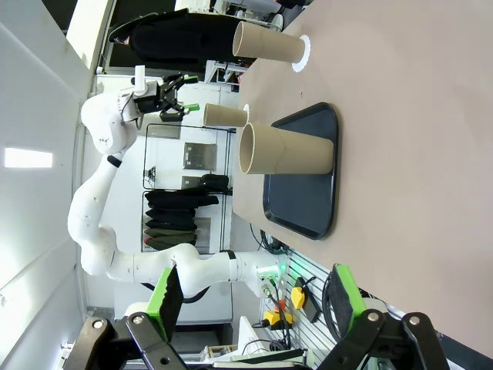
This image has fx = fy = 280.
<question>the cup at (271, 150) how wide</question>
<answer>~2.8 inches</answer>
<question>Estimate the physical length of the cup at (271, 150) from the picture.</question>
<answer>~6.6 inches</answer>
